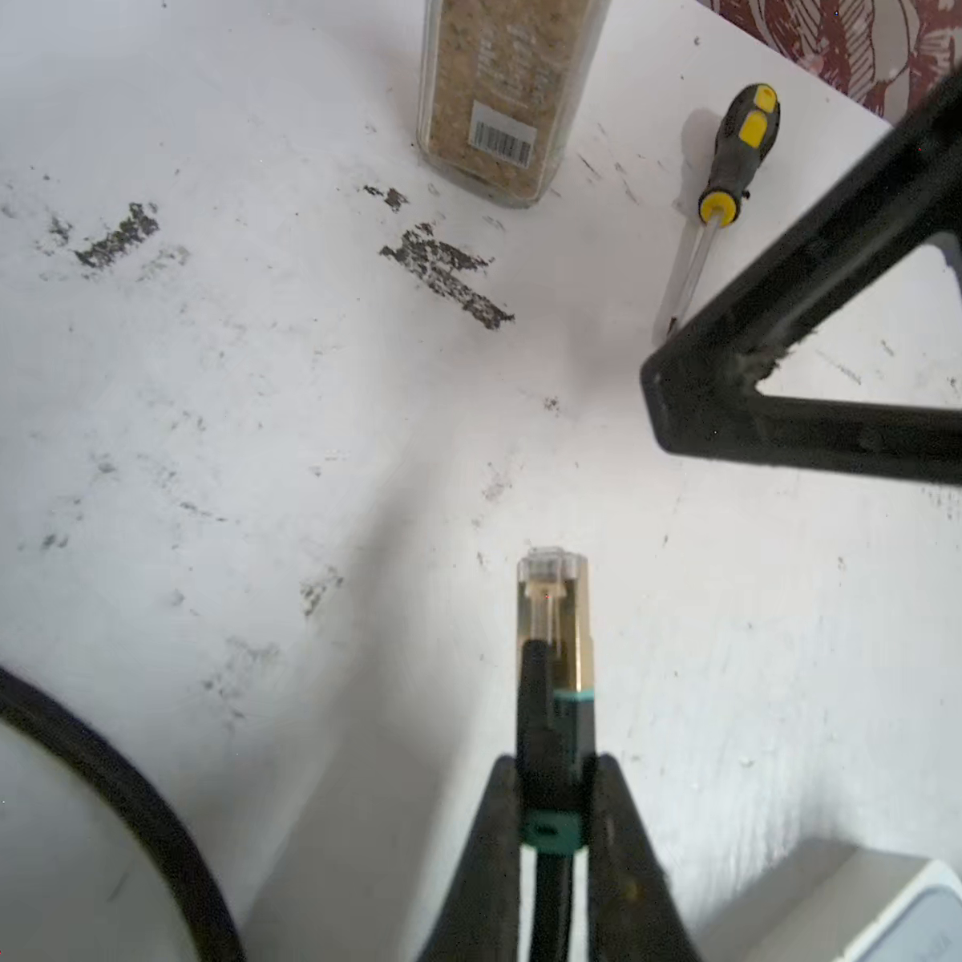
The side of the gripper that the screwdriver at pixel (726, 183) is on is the right.
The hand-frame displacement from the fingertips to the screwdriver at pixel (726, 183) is 76 millimetres right, 87 millimetres up and 191 millimetres forward.
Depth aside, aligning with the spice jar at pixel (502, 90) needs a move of 13 millimetres left and 111 millimetres up.
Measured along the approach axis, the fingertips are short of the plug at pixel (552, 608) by 10 millimetres.
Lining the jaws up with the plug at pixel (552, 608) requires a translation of 1 millimetre right and 28 millimetres up.
